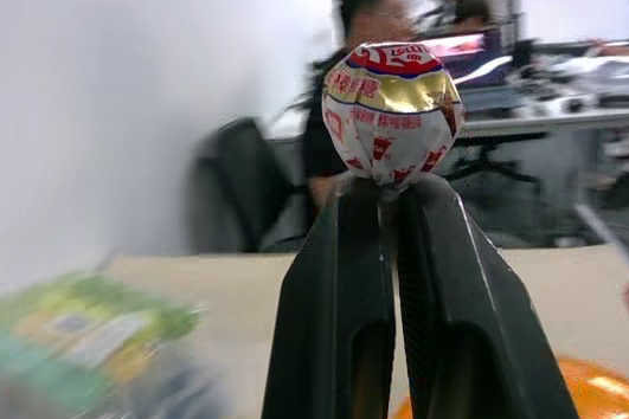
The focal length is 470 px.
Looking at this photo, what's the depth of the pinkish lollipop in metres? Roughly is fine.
0.08 metres.
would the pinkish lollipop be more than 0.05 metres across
No.
